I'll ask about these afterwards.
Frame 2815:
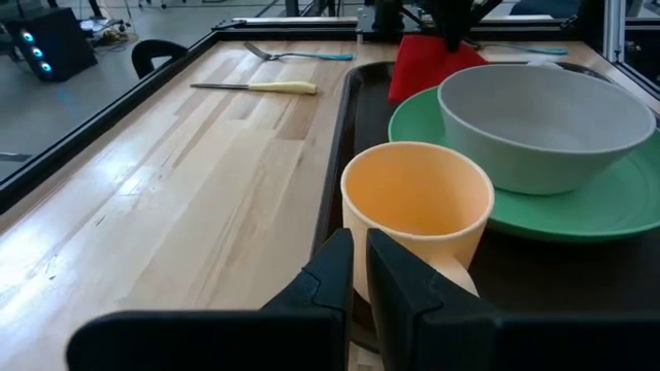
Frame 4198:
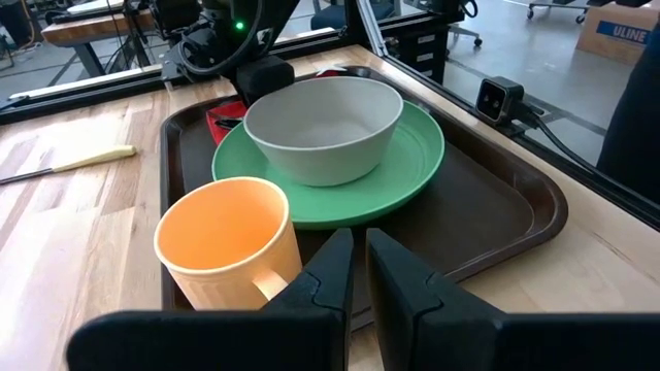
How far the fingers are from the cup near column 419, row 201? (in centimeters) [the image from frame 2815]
About 14.1 cm from the cup near column 419, row 201.
